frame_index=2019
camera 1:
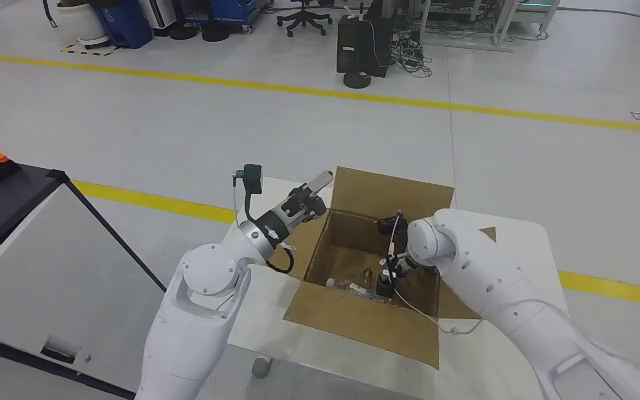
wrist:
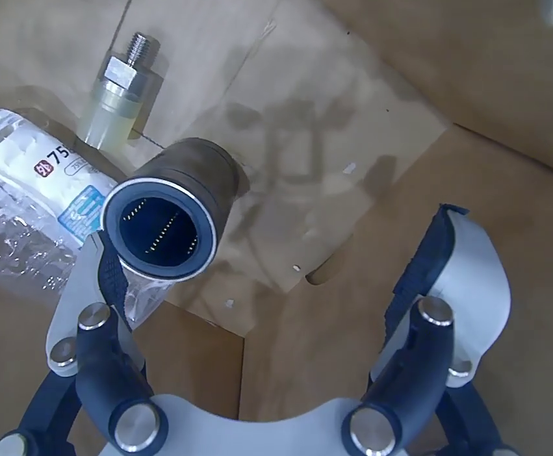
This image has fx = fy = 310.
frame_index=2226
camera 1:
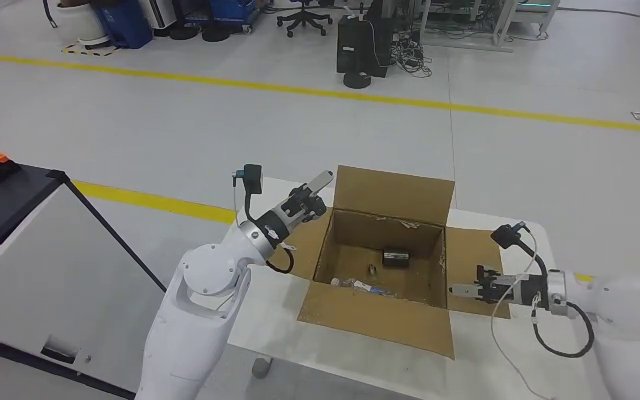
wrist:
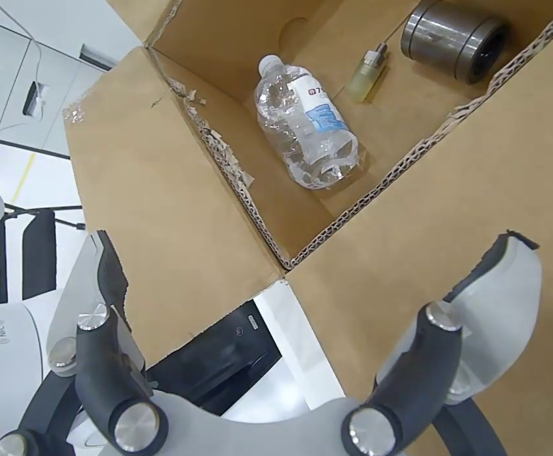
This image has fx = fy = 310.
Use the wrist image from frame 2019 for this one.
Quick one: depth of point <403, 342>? Roughly 78 mm from the viewpoint.
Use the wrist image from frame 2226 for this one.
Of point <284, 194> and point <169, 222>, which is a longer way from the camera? Point <284, 194>.
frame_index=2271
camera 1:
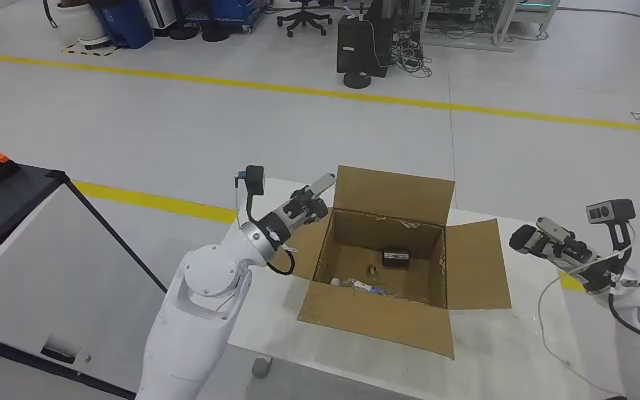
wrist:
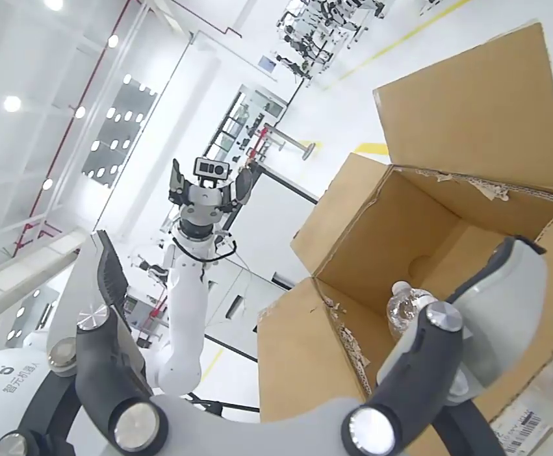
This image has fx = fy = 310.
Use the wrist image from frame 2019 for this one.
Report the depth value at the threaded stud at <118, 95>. It's 155 mm away.
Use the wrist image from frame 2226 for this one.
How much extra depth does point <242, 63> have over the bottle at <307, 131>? Depth difference is 67 mm.
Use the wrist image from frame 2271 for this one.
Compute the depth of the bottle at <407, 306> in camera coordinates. The depth is 490 mm.
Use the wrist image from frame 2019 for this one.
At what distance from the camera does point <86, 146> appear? Roughly 183 mm.
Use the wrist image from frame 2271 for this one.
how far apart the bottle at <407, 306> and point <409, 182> roughly 192 mm
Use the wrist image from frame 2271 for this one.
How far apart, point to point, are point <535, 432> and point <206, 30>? Estimated: 5681 mm.
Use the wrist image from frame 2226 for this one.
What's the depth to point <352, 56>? Looks like 353 mm.
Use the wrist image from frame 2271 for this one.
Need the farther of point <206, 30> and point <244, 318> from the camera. Point <206, 30> is more distant.
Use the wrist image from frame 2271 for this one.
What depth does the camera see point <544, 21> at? I'd estimate 1487 mm.
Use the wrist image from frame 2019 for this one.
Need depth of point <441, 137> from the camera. I'd estimate 183 mm.
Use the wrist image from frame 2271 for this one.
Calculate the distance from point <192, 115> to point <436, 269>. Straight line: 5214 mm.
